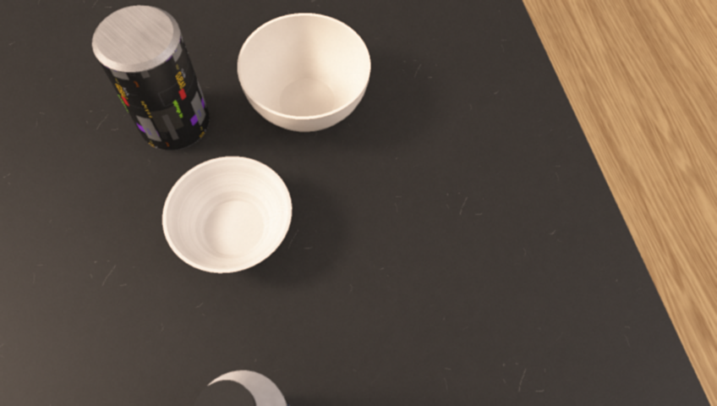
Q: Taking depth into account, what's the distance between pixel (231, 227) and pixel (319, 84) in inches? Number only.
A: 6.8
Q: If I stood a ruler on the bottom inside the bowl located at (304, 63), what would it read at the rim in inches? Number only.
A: 2.2
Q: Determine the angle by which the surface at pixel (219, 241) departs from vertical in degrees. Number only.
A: 90
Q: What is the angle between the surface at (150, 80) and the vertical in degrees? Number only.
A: 0
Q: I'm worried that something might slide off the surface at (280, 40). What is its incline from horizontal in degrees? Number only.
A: 70
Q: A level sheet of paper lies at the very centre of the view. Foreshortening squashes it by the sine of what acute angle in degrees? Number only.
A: 64
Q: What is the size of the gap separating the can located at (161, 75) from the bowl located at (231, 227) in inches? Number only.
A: 1.8
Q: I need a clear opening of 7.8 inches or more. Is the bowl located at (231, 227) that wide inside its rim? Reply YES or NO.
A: NO
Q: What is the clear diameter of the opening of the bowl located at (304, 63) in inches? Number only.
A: 4.5
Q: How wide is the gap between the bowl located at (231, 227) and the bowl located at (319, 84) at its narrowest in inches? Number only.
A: 1.6
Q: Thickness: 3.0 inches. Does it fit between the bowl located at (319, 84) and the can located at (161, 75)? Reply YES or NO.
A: NO
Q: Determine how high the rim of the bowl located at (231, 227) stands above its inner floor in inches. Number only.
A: 1.3
